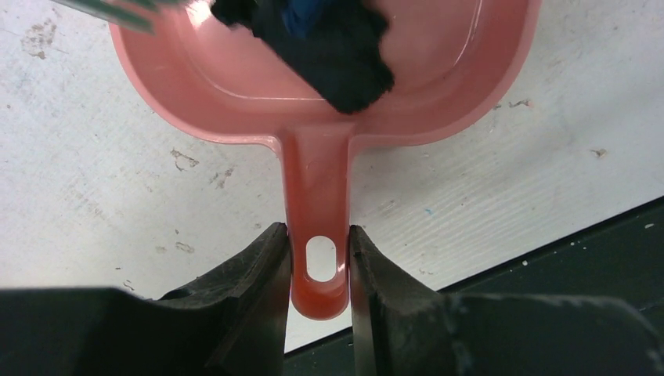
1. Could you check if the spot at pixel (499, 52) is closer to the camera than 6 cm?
no
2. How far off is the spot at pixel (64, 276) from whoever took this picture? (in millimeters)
231
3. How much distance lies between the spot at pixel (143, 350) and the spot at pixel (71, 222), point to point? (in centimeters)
21.6
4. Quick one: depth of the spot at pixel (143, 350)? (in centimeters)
3.8
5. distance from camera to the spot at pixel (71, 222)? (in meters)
0.205
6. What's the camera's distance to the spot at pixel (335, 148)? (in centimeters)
12.3
